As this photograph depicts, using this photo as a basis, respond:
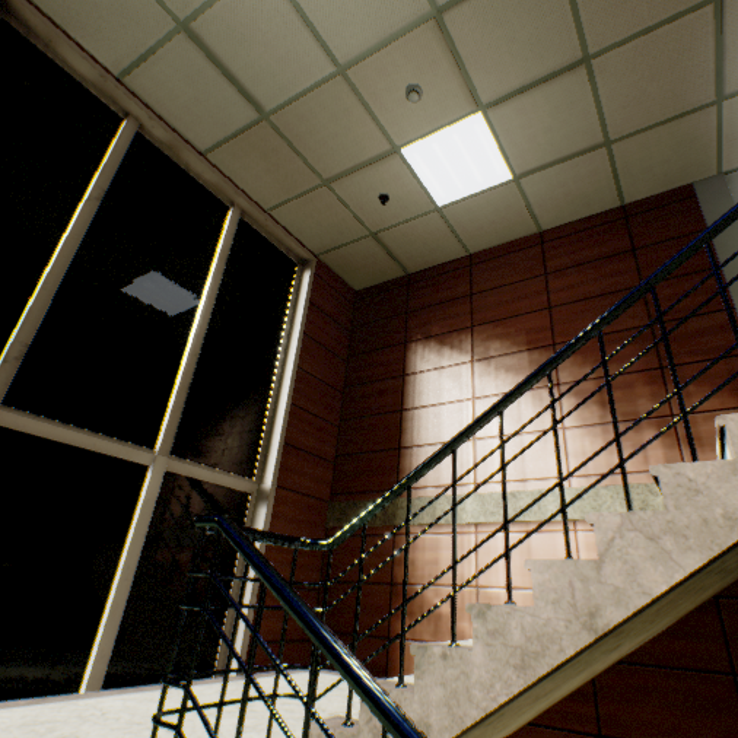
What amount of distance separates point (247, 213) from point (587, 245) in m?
4.27

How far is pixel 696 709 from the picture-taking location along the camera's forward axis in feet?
11.2

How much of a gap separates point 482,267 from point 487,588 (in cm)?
391

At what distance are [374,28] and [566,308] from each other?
3.47 meters

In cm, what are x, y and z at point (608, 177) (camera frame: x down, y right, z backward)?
(-219, 274, -501)

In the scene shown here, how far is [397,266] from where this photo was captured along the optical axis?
22.4 ft

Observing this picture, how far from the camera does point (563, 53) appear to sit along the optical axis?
153 inches

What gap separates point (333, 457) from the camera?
6344 millimetres

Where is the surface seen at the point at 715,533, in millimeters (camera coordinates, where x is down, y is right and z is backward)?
(593, 1263, -1640)

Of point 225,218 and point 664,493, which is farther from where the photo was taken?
point 225,218

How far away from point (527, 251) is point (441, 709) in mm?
5236

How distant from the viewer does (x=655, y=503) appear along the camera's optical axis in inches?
158

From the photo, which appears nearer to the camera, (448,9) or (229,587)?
(448,9)

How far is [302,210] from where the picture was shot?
19.7 ft

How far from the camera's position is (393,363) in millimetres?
6465

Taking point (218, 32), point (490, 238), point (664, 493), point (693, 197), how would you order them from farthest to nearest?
point (490, 238) > point (693, 197) > point (218, 32) > point (664, 493)

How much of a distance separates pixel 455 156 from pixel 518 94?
3.00ft

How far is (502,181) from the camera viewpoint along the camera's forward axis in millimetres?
5233

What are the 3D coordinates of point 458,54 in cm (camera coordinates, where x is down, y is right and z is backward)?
(-286, 82, -403)

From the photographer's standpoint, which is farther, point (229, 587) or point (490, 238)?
point (490, 238)

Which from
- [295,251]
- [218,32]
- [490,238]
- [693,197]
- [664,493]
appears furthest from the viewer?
[295,251]

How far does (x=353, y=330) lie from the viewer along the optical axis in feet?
23.6

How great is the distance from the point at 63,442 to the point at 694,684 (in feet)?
17.1
